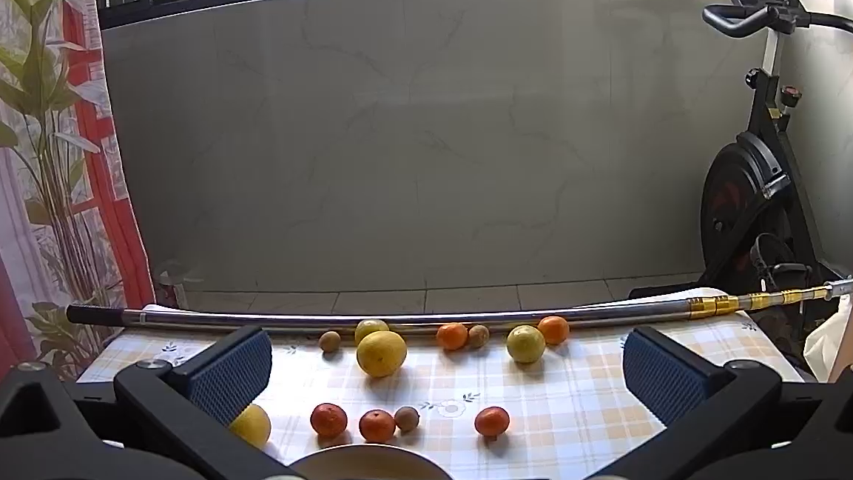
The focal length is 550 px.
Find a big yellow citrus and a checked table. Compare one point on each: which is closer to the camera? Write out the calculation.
Big yellow citrus: at (380, 352), depth ≈ 62.7 cm
Checked table: at (597, 418), depth ≈ 54.5 cm
Depths: 54.5 < 62.7
Closer to the camera: checked table
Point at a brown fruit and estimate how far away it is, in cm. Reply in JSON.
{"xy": [406, 419], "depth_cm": 54.9}
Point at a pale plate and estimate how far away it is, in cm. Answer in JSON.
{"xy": [368, 464], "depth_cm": 48.7}
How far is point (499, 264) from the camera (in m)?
1.794
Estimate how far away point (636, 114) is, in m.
1.611
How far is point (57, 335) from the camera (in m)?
0.908
